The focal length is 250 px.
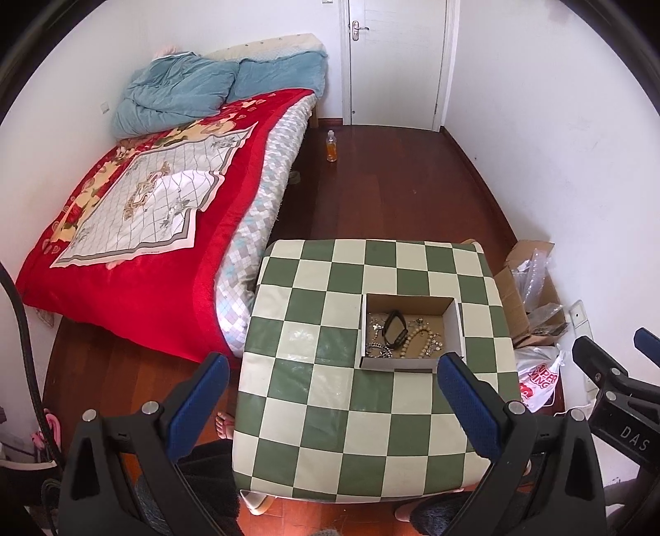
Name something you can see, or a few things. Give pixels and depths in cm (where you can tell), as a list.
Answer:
- door (396, 62)
- checkered table (330, 412): 39.1 cm

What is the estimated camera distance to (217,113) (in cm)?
128.2

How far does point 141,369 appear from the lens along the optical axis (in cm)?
82.7

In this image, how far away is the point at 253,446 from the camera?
355 millimetres

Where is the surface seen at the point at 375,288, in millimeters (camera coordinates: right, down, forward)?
(93, 18, 527)

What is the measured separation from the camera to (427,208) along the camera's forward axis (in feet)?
4.297

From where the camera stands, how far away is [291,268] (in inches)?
22.26

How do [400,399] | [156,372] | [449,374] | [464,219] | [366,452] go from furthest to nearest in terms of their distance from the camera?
1. [464,219]
2. [156,372]
3. [400,399]
4. [366,452]
5. [449,374]

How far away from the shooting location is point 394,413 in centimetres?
38.4

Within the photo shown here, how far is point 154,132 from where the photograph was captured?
121.8 cm

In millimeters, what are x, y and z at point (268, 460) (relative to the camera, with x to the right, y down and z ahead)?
(-108, 308, 342)

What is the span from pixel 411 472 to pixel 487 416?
0.387 m

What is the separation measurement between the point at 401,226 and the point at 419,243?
0.677m

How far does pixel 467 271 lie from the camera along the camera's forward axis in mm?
544

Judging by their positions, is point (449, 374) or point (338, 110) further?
point (338, 110)

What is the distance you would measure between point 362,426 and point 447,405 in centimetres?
15.9

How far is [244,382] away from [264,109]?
1.370 metres

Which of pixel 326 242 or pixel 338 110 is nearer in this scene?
pixel 326 242
